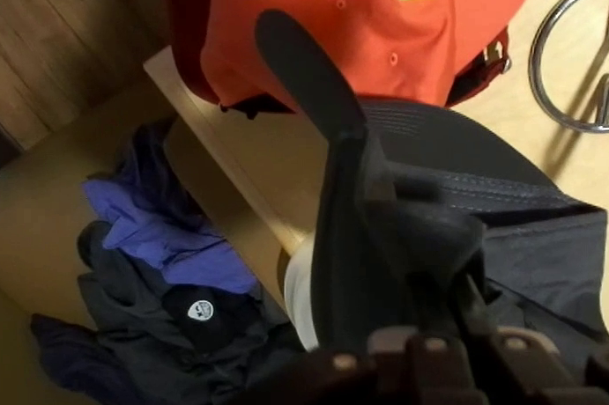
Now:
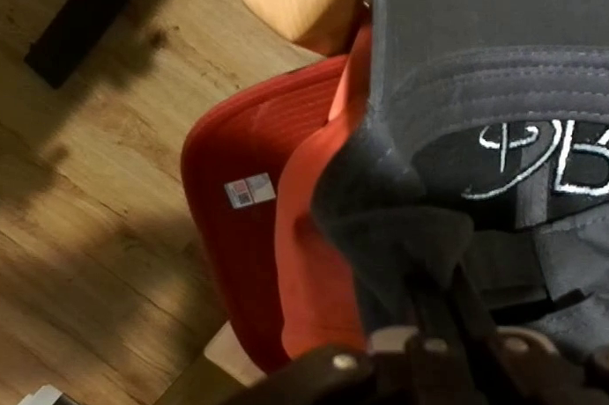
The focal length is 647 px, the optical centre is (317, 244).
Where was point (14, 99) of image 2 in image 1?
out of view
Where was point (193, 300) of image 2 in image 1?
[116, 45]
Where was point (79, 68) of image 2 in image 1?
out of view
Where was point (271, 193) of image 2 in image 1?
out of view
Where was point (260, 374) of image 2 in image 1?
[179, 91]
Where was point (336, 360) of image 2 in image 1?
on the gripper
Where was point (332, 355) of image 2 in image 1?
on the gripper
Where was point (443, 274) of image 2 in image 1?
on the gripper
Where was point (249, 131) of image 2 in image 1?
out of view
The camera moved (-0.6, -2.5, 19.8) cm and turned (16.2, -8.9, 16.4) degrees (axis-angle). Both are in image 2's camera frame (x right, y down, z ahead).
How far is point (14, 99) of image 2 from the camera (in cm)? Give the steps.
Match in image 1: out of view, so can't triangulate
Depth ≈ 117.6 cm
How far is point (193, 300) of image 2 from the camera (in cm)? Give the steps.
Match in image 1: (116, 45)
Lens distortion: small
Without the rotation = (116, 45) rotated by (-16.2, 8.9, -16.4) degrees = (207, 281)
Shift in y = 281 − 300 = -19 px
Pixels from centre = 281 − 244 = 37 px
Depth = (focal length × move down − pixels from centre × move ahead) / shift = (647 × (-2.5) − 37 × 19.8) / (-19) = (-1617.5 − 732.6) / (-19) = -2350.1 / (-19) = 123.7 cm
